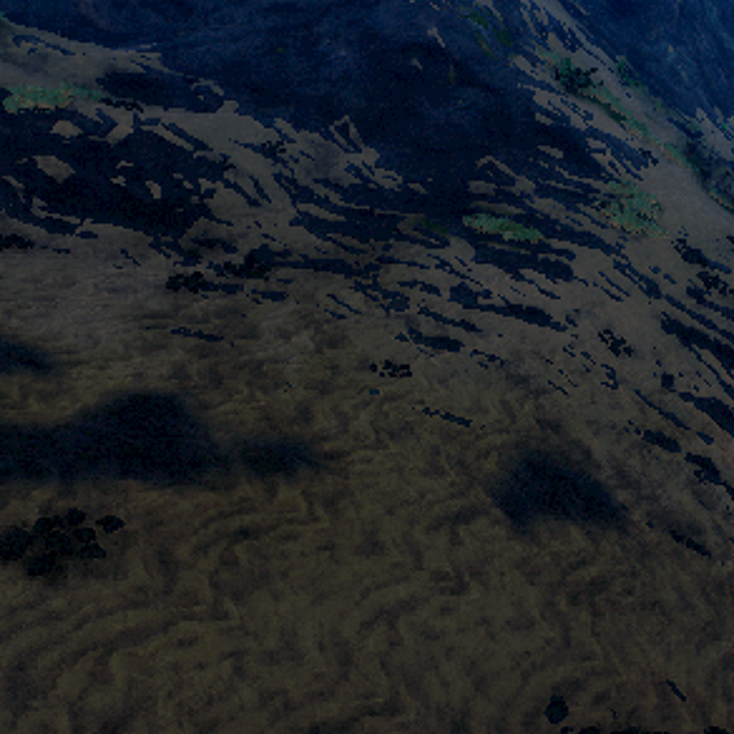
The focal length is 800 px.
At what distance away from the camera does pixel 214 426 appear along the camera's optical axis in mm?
7970

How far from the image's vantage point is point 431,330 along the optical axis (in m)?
10.7

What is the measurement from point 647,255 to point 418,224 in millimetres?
3996

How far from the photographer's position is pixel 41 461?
6.89 m

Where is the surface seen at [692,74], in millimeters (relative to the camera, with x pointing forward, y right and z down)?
(27758, 11133, -9712)

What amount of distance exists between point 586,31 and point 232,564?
984 inches

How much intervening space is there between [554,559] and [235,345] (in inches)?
176

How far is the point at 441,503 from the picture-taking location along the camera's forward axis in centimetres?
747

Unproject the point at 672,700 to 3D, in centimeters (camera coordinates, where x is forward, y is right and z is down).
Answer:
(610, 256, 279)

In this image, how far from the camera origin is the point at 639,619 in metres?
6.77

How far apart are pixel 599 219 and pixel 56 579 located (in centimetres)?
1179

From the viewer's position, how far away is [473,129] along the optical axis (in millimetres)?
17588

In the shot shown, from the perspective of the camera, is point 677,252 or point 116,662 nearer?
point 116,662

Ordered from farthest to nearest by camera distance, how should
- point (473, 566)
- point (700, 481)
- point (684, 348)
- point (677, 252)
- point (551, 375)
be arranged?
point (677, 252)
point (684, 348)
point (551, 375)
point (700, 481)
point (473, 566)

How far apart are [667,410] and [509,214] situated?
5.53 meters

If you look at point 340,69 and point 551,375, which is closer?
point 551,375

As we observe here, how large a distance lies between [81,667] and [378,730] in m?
1.88

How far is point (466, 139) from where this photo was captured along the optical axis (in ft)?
56.9

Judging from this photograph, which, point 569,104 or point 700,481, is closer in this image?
point 700,481

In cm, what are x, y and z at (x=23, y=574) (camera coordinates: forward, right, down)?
(567, -226, 144)

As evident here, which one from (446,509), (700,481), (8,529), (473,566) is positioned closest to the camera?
(8,529)

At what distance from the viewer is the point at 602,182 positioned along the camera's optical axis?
53.5 ft

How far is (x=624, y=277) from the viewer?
13.0m
